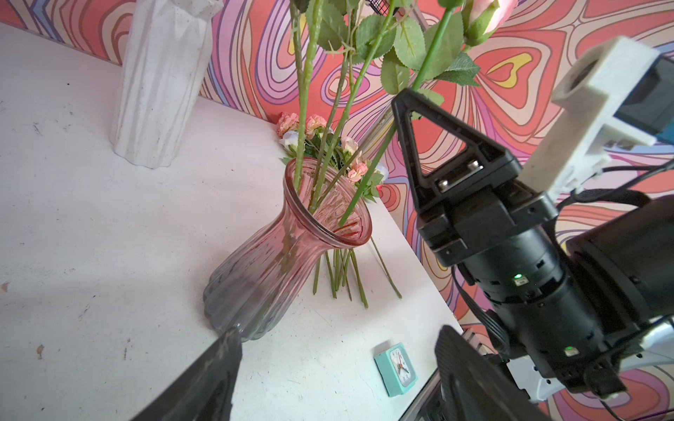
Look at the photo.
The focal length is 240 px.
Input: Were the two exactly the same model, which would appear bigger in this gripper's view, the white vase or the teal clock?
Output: the white vase
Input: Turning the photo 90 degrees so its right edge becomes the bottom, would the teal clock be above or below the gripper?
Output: below
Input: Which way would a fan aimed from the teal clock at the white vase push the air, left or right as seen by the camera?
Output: left
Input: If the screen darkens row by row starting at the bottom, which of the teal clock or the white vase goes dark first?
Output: the teal clock
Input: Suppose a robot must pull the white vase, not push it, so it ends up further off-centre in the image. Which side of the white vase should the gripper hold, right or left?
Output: left
